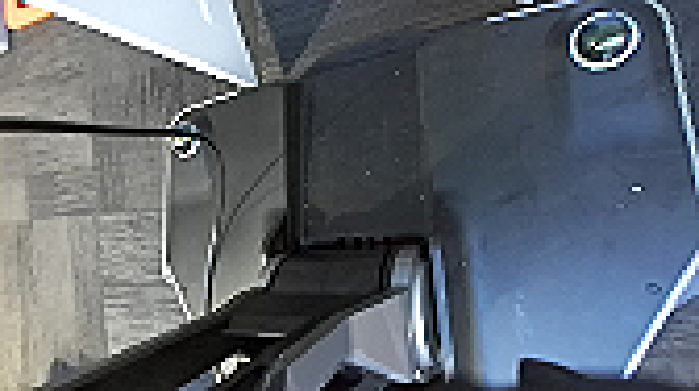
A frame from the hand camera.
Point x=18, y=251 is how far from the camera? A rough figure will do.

127 centimeters

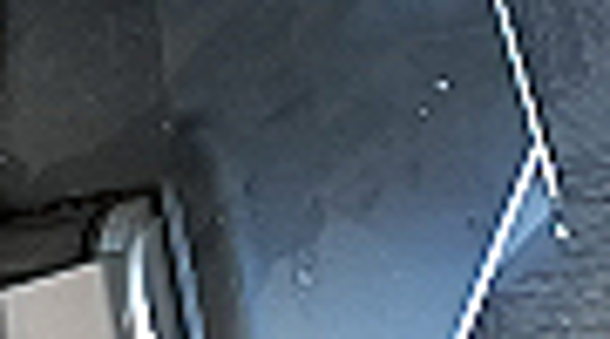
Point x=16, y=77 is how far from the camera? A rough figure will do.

50 centimeters

